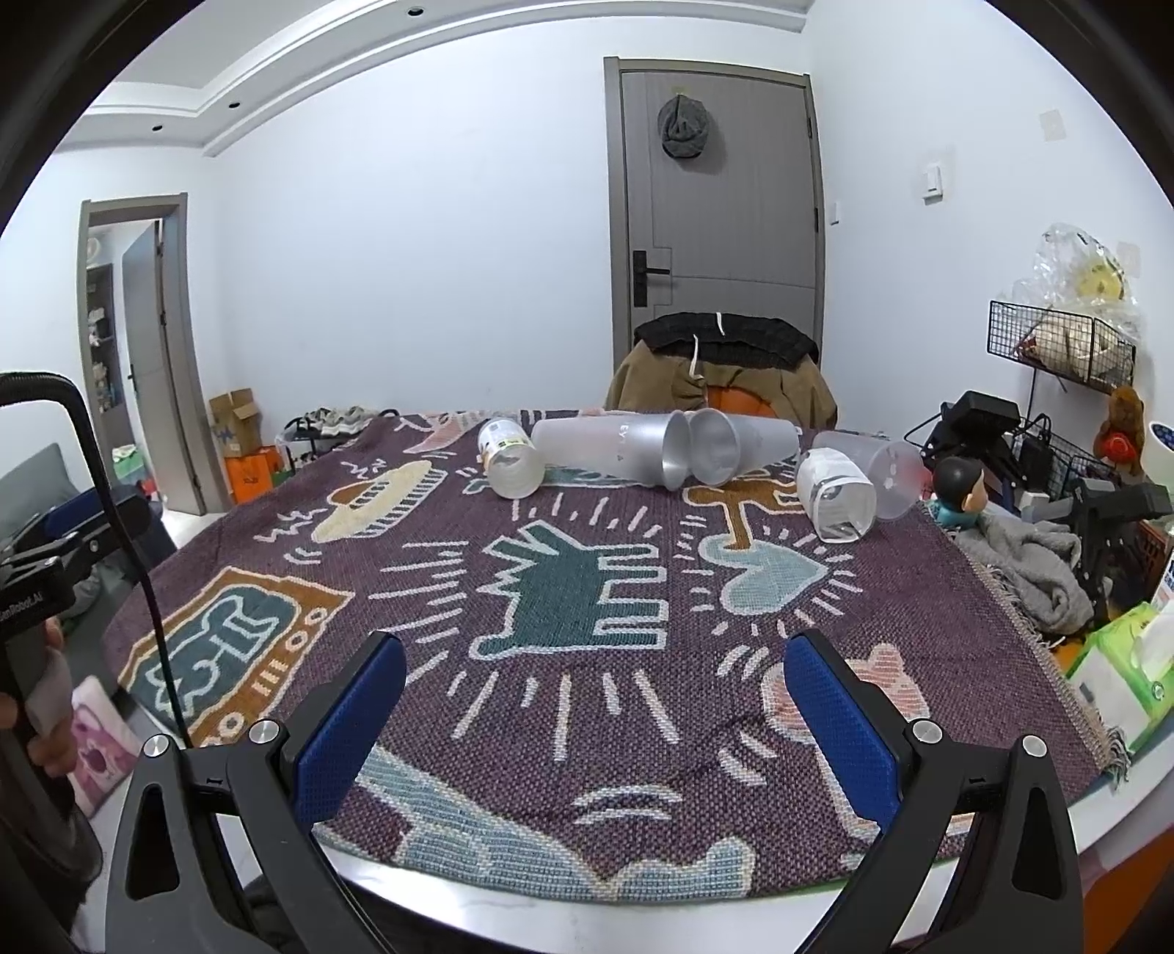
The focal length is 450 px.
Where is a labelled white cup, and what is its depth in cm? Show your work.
Location: (508, 457)
Edges: (485, 475), (531, 441)
Apparent span = sqrt((531 - 485)^2 + (475 - 441)^2) = 57 px
Actual span: about 5.9 cm
Distance = focal length * actual span / apparent span = 450 * 5.9 / 57 = 46.6 cm
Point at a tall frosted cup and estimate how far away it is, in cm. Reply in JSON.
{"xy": [613, 450], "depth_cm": 48.3}
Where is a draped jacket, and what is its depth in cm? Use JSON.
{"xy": [723, 364], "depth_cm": 111.5}
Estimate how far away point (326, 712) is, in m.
0.071
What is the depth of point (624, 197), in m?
1.492
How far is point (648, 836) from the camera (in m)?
0.161
